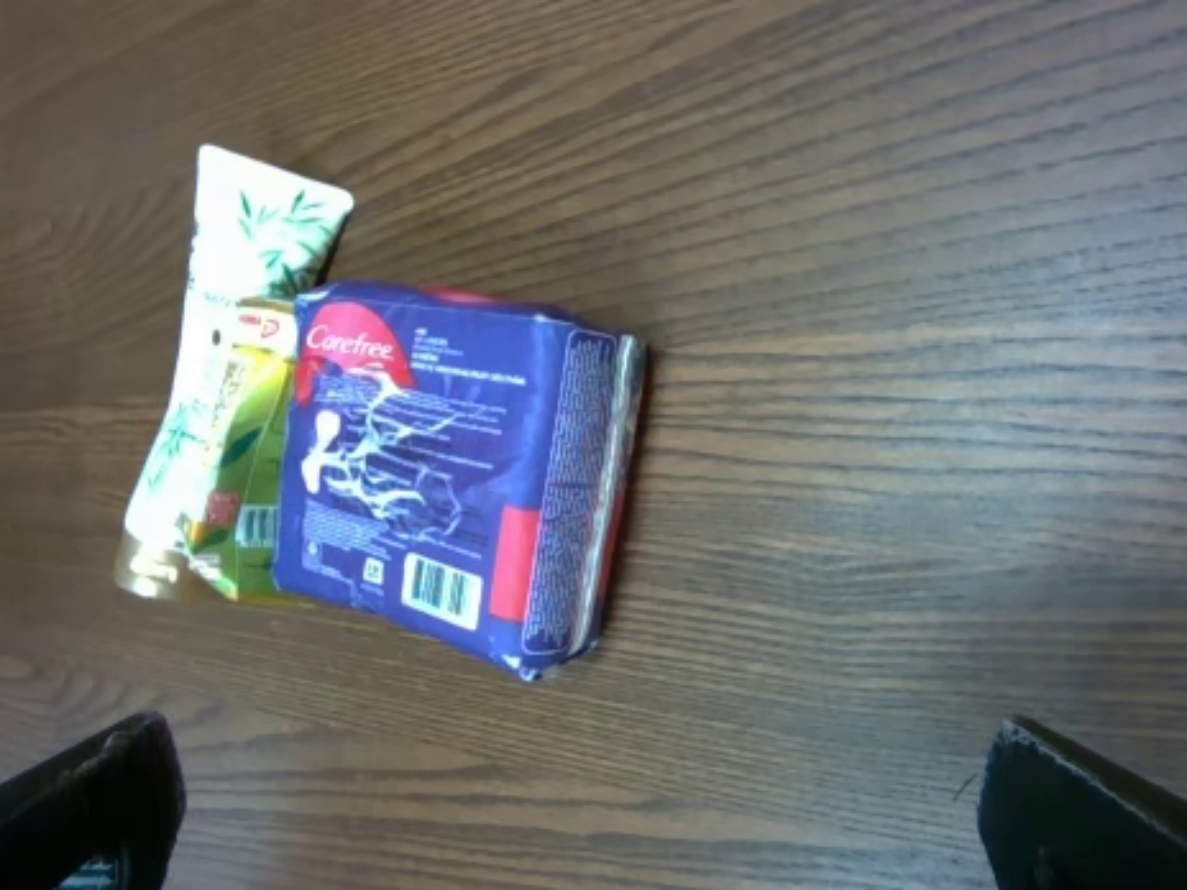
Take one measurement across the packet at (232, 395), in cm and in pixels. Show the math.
Actual size ≈ 20.6 cm
Edges: (193, 587), (279, 169)
Size in the image = √((279 - 193)² + (587 - 169)²) = 427 px
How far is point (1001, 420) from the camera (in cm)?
24.8
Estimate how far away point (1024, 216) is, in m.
0.246
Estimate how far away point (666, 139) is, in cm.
30.7
